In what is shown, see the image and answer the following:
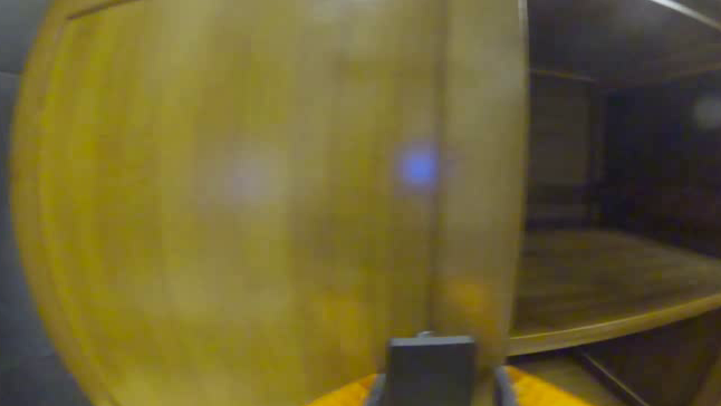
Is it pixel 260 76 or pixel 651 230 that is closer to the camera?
pixel 260 76

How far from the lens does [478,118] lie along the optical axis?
13.9 centimetres

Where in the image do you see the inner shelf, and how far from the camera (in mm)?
[621, 291], 206 mm

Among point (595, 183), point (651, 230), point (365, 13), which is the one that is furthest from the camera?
point (595, 183)

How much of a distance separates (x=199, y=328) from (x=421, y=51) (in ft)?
0.617

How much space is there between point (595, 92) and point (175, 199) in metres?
0.634

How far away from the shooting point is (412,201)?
0.153 m

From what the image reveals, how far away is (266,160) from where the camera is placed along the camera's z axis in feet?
0.500

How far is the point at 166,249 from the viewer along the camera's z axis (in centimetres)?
15.8

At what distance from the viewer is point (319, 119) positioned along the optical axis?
150mm

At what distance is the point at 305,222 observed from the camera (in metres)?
0.155

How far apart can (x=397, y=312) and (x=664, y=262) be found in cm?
30.2

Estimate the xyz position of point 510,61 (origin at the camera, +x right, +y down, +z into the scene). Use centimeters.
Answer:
(6.3, -7.1, 13.4)

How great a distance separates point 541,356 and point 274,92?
698 millimetres

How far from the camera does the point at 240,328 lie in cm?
16.3

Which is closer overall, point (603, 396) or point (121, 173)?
point (121, 173)

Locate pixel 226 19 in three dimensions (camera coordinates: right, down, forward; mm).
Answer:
(-71, -99, 145)

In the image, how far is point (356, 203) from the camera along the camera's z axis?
0.154m
